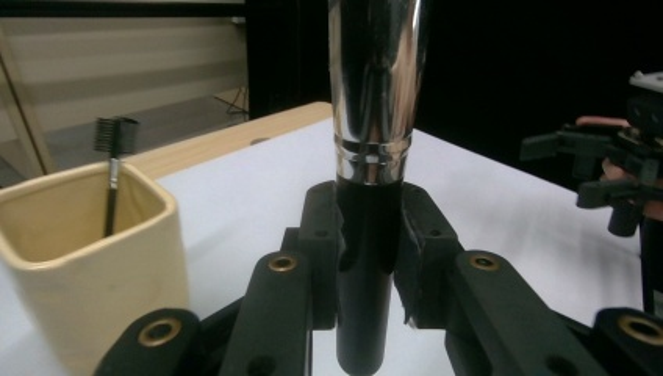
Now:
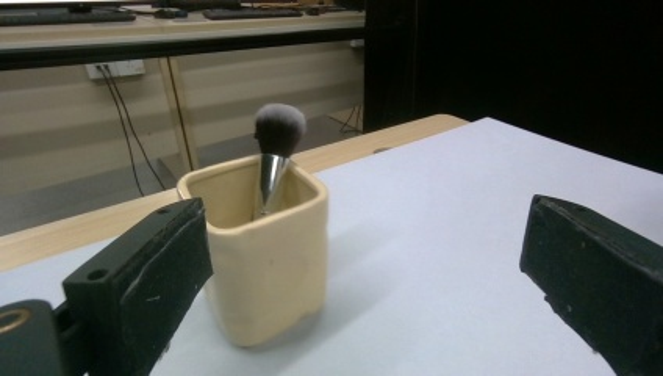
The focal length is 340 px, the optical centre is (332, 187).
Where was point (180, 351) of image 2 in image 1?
out of view
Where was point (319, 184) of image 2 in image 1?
[166, 194]
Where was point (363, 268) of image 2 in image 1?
[234, 271]
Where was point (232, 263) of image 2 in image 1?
[56, 299]
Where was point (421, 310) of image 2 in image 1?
hidden
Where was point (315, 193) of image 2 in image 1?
[162, 205]
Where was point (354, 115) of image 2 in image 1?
[240, 95]
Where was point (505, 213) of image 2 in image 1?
hidden
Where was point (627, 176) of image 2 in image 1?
[467, 162]
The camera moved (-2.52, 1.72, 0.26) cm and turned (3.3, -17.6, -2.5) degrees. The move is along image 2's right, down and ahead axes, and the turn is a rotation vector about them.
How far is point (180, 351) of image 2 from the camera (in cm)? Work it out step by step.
Match in image 1: out of view, so can't triangulate
Estimated depth ≈ 23.8 cm
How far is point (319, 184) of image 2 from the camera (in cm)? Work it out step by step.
Match in image 1: (166, 194)
Lens distortion: small
Corrected for the turn = (166, 194) rotated by (-3.3, 17.6, 2.5) degrees = (281, 208)
Shift in x = 281 - 319 = -38 px
Pixels from centre = 281 - 332 = -51 px
Depth = (focal length · move right - pixels from centre · move ahead) / shift = (340 · (-2.52) - (-51) · 0.26) / (-38) = (-856.8 - (-13.26)) / (-38) = -843.54 / (-38) = 22.2 cm
